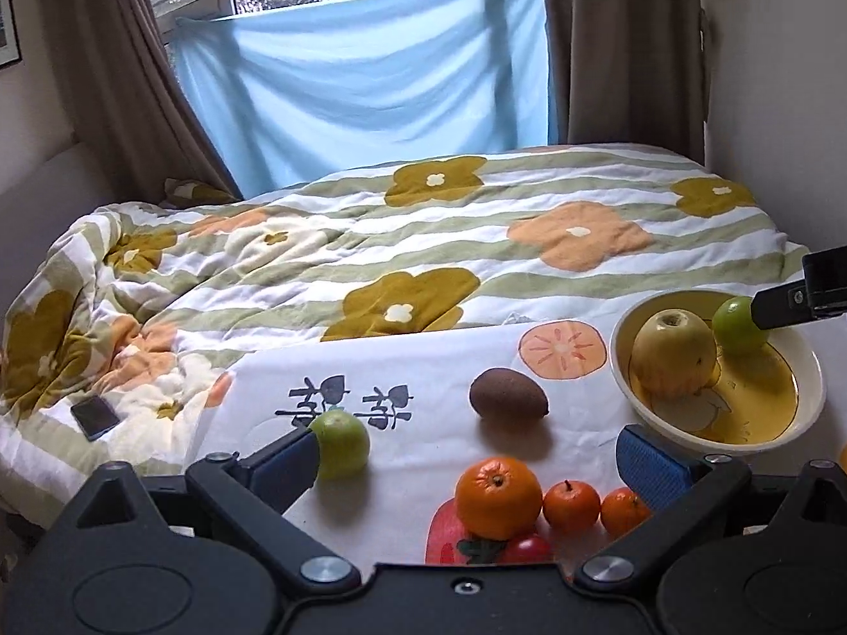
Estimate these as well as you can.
If the phone should be pushed toward the orange located at 498,496, do the fingers go on its left or right side in the camera image? -> Left.
Which object has less sideways clearance from the picture's left border, the orange located at 498,496 or the yellow apple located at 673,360? -> The orange.
Judging sizes from this photo as if everything were the same distance away, would you overestimate or underestimate the size of the yellow apple relative to the phone? -> Overestimate.
A robot must accept the correct claim about distance to the camera. Which does it accept: the phone is nearer or the yellow apple is nearer? -> The yellow apple is nearer.
If the phone were slid sideways to the farther side edge of the photo, which edge would it reach, left or right? -> Right.
